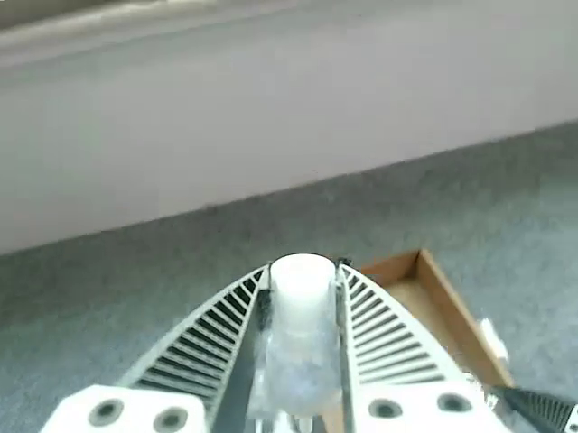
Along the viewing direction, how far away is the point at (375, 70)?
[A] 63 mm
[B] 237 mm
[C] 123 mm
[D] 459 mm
D
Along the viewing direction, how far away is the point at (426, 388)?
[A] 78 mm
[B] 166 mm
A
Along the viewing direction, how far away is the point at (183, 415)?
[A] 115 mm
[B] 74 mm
B
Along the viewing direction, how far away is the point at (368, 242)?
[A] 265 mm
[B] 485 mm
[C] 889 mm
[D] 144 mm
B
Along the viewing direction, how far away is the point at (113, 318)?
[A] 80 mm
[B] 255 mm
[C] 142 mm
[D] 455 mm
D
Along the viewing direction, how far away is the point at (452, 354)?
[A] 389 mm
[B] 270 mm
A
